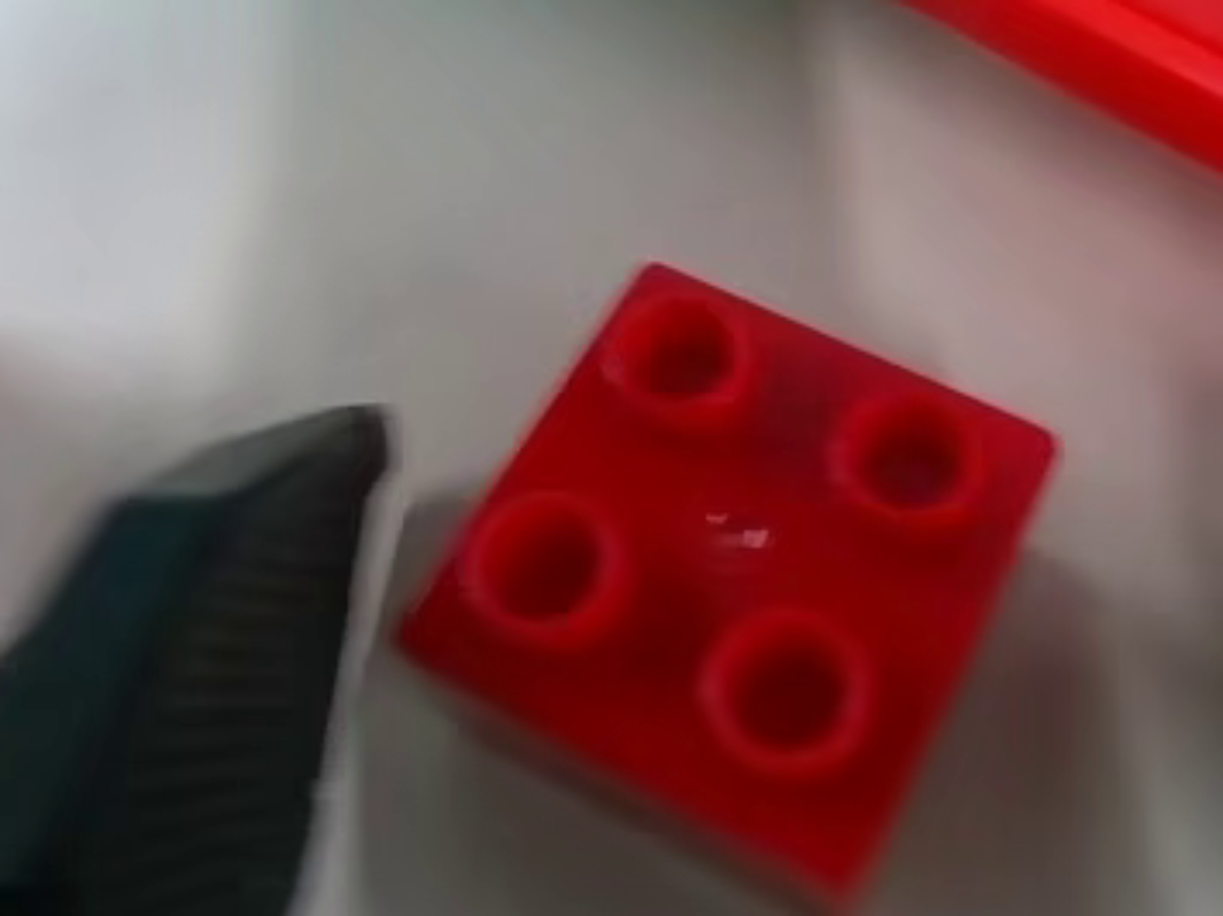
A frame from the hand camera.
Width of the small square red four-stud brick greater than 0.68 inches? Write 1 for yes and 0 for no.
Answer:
1
